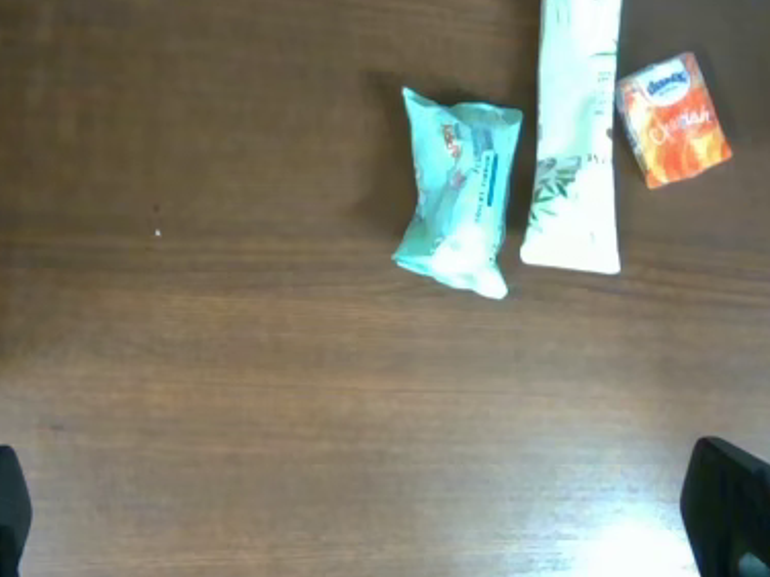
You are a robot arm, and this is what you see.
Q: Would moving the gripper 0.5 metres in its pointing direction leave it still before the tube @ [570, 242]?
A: No.
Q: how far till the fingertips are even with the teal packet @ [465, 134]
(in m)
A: Approximately 0.307 metres.
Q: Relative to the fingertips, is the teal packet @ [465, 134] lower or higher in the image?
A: Higher.
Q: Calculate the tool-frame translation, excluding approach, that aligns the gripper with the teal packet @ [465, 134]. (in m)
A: 0.061 metres to the right, then 0.041 metres down.
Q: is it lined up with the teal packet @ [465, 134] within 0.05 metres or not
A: No.
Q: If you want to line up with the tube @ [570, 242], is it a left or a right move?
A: Right.
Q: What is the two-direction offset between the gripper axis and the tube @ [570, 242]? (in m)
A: 0.126 metres to the right, then 0.104 metres down.
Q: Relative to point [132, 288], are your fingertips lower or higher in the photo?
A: Lower.
